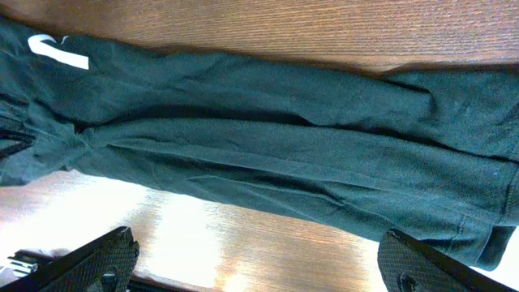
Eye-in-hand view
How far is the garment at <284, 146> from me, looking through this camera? The garment at <284, 146> sits about 27.1 centimeters away.
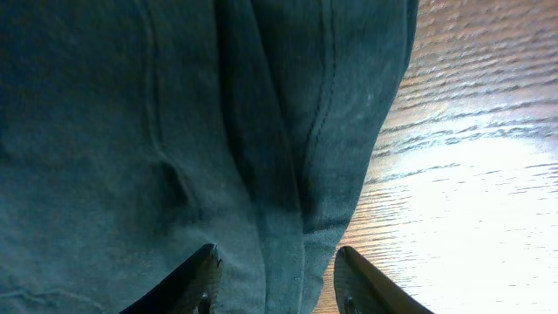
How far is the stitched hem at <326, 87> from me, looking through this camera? The stitched hem at <326, 87> sits about 8.7 centimeters away.
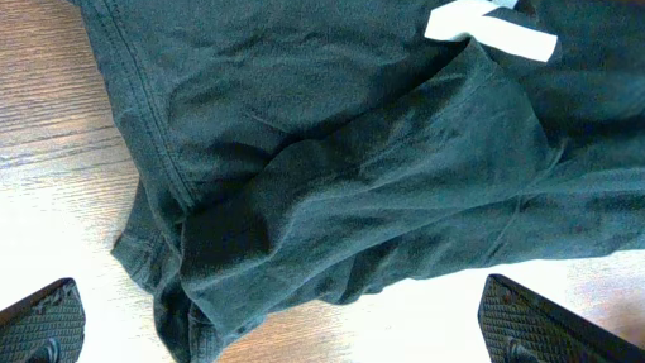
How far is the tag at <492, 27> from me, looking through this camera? The tag at <492, 27> sits about 21.1 centimeters away.
